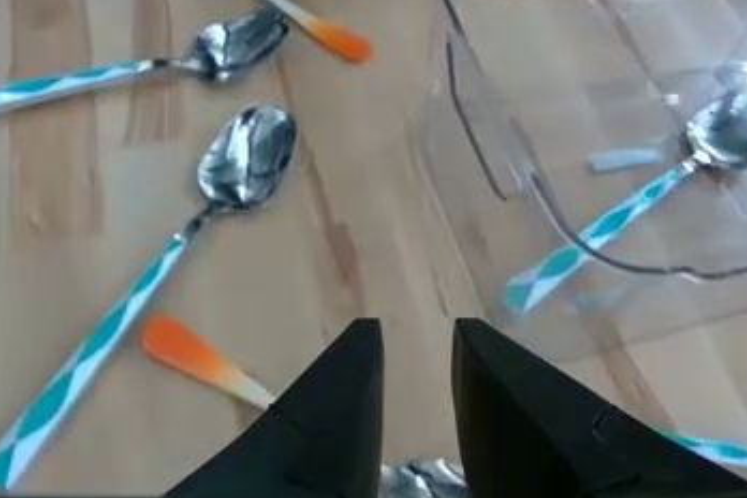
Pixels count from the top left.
Would the centre of the photo get closer to the teal-striped handle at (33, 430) if the teal-striped handle were nudged slightly leftward?
no
Suppose a camera move to centre the teal-striped handle is too small. Which side of centre will the teal-striped handle still be on, right or left?
left
